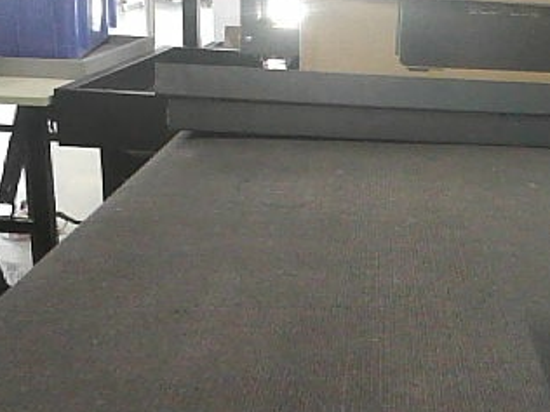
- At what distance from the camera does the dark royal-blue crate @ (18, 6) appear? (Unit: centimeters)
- 153.3 centimetres
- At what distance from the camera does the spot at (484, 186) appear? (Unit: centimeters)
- 80.4 centimetres
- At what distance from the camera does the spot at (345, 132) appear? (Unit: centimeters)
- 97.1 centimetres
